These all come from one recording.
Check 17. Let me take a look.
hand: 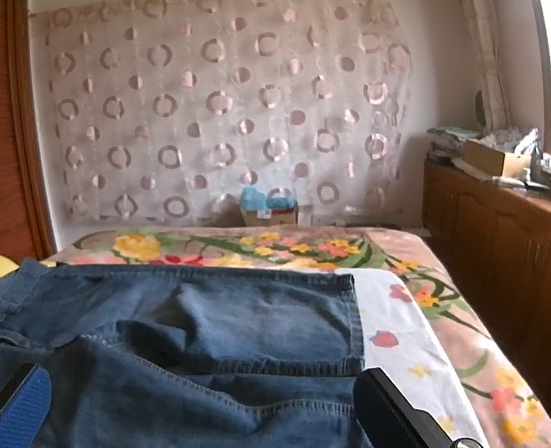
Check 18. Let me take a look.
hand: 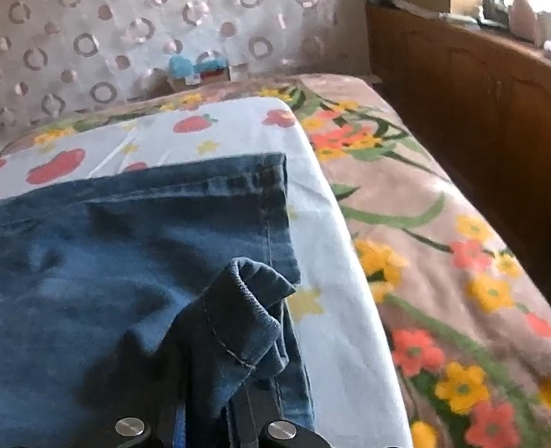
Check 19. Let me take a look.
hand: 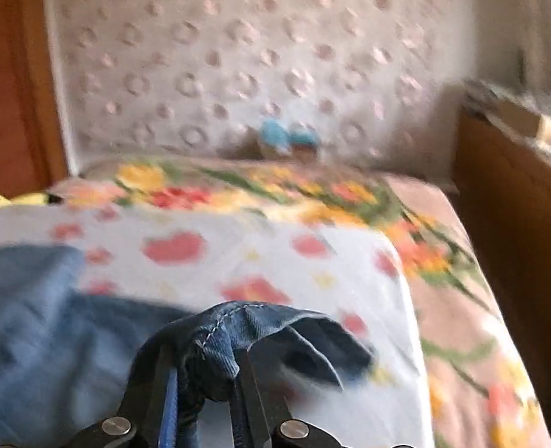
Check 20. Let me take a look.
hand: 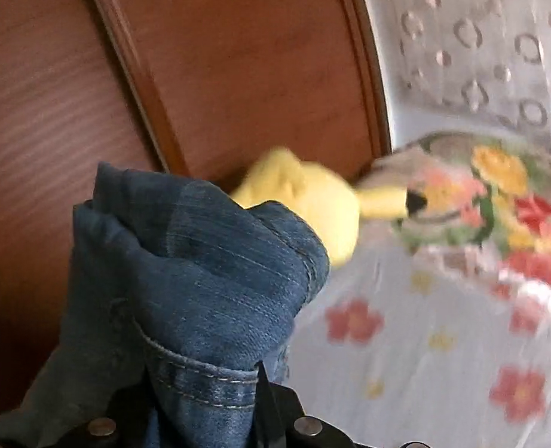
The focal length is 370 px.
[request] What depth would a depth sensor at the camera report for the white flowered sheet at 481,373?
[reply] 0.24 m
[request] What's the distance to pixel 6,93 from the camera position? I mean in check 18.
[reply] 1.67 m
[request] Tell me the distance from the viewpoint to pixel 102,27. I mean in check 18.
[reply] 1.63 m
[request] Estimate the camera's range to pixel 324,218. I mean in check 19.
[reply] 1.13 m
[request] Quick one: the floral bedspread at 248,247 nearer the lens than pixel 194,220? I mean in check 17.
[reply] yes
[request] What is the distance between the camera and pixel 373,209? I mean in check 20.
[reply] 0.67 m
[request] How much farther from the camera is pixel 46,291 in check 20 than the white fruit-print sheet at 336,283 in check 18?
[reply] 0.41 m
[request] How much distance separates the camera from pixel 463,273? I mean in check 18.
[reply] 0.52 m
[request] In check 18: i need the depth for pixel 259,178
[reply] 0.22 m
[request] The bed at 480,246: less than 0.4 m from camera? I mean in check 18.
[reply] no
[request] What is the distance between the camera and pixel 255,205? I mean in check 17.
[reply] 2.10 m
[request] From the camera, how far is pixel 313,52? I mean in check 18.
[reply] 1.91 m
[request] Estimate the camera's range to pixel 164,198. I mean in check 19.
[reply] 1.23 m
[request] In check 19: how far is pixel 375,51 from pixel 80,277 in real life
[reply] 1.91 m
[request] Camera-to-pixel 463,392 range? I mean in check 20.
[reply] 0.24 m
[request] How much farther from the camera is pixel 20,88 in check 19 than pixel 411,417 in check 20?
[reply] 0.82 m
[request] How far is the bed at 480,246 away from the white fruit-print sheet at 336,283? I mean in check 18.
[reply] 0.49 m
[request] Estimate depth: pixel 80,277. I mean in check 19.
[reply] 0.37 m
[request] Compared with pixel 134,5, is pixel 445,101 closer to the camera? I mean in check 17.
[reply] no
